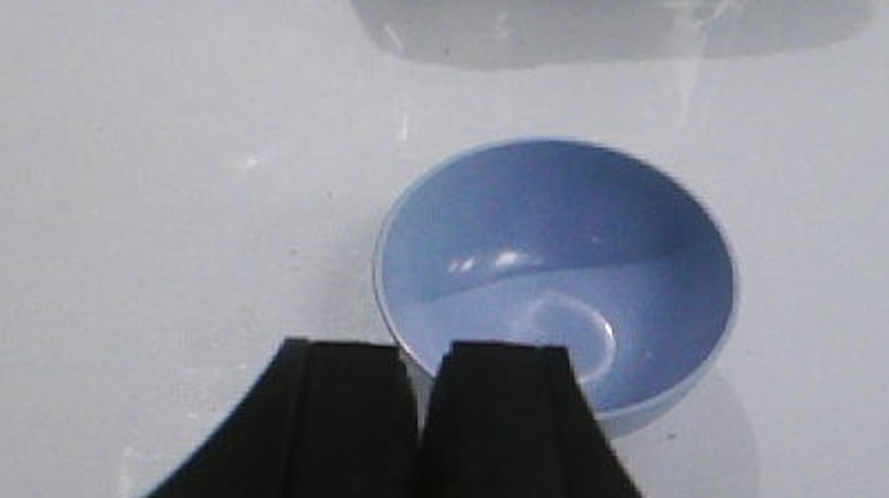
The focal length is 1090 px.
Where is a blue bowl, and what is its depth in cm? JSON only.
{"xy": [566, 244], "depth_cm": 46.5}
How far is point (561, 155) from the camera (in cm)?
45.4
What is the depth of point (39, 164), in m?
0.525
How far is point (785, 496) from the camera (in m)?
0.399
